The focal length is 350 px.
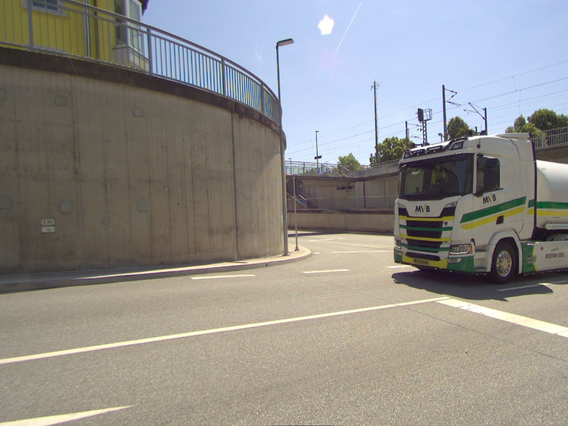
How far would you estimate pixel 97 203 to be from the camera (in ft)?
27.5

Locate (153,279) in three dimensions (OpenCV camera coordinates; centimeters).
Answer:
(-290, 142, 800)

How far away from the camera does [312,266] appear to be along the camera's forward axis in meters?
11.1

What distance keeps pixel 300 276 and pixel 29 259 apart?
588cm

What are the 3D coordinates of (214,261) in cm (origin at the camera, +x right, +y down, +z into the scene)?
(-204, 139, 1051)

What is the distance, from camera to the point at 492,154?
7.94m

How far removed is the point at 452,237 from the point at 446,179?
2.57 metres

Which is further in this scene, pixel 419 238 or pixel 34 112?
pixel 419 238

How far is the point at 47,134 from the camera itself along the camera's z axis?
7.92m

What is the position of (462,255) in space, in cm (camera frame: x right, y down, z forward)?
(425, 97, 804)

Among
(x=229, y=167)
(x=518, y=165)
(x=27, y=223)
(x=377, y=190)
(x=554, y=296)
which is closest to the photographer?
(x=554, y=296)

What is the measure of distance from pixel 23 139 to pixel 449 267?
9.96 m

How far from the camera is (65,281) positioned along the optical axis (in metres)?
7.49

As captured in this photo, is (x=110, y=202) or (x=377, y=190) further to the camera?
(x=377, y=190)

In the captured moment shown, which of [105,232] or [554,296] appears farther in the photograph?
[105,232]

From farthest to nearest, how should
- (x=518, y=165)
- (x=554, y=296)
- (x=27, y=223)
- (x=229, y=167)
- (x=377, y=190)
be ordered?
(x=377, y=190)
(x=229, y=167)
(x=518, y=165)
(x=27, y=223)
(x=554, y=296)

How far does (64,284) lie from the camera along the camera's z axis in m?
7.07

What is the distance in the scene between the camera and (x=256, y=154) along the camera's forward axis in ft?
41.3

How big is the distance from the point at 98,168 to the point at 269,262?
5275 millimetres

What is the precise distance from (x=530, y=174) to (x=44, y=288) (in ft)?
36.6

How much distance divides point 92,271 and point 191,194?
303cm

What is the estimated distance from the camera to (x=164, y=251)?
933 cm

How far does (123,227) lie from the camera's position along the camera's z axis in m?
8.69
